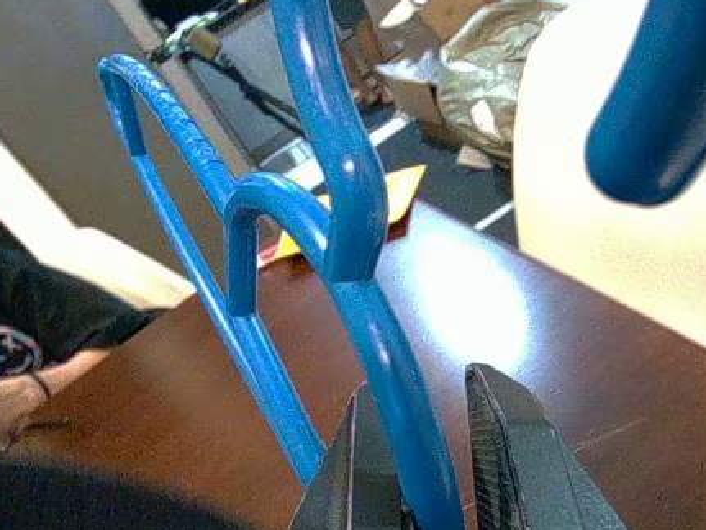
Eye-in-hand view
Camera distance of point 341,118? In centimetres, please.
7.0 centimetres
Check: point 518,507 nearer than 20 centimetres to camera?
yes
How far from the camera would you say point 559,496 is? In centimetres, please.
7.1 centimetres
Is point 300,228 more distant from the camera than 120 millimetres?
no
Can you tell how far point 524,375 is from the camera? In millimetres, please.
338 millimetres
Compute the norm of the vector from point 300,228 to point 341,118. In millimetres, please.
17 millimetres
